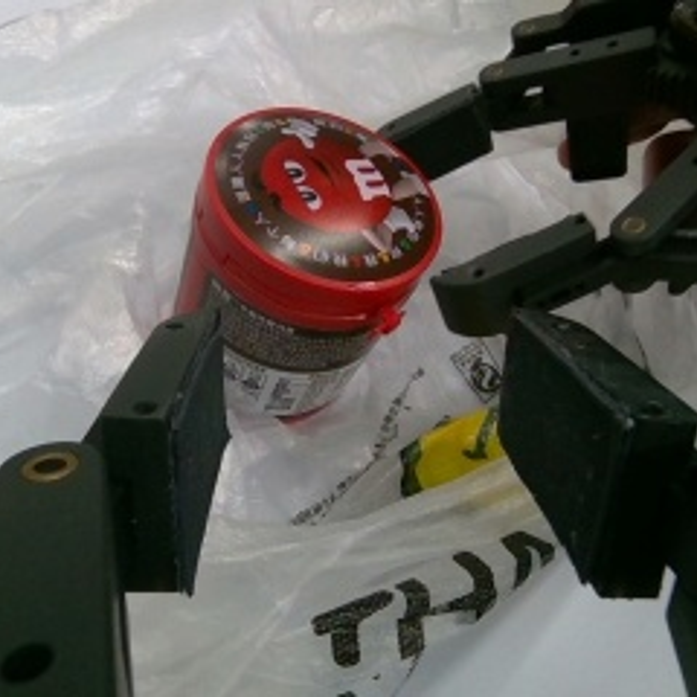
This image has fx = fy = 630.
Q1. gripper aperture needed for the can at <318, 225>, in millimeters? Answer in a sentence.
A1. Width-wise, the can at <318, 225> comes in at 56 mm.

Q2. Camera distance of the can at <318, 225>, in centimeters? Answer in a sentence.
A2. The camera sees the can at <318, 225> at a depth of 15.2 cm.

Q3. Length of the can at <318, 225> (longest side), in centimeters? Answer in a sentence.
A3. Taking its longest dimension, the can at <318, 225> measures about 8.5 cm.

